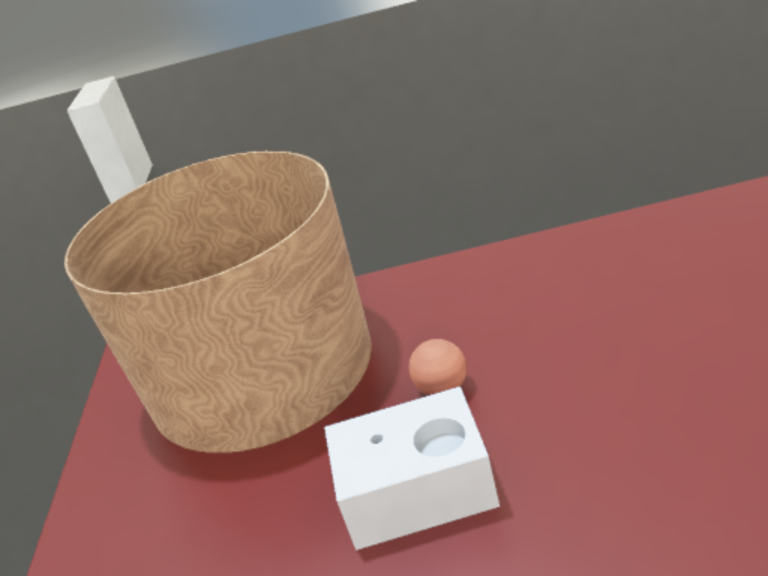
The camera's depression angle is 33 deg.
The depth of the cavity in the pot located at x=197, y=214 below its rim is 10.2 cm.
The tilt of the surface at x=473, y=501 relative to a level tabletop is 90 deg.
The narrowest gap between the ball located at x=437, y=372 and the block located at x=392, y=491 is 2.3 cm.
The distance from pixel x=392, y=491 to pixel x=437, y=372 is 8.0 cm.
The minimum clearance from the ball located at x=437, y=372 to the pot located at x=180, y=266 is 3.3 cm.
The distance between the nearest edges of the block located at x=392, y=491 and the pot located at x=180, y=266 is 4.1 cm.
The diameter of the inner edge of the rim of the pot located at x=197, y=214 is 13.7 cm.
